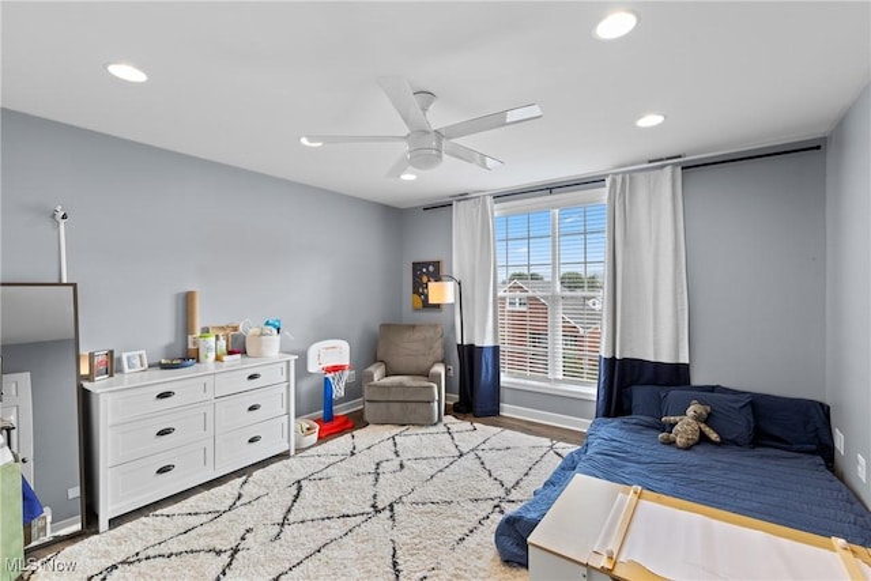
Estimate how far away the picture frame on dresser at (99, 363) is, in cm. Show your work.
Opposite edges: (99, 350), (99, 380)
Real size: about 19.3 cm
Size in pixels = 380 - 350 = 30 px
Focal length: about 390 px
Depth = focal length * real size / size in pixels = 390 * 19.3 / 30 = 250.9 cm
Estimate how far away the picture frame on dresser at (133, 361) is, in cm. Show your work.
Opposite edges: (120, 361), (148, 361)
Real size: about 19.1 cm
Size in pixels = 148 - 120 = 28 px
Depth = focal length * real size / size in pixels = 390 * 19.1 / 28 = 266.0 cm
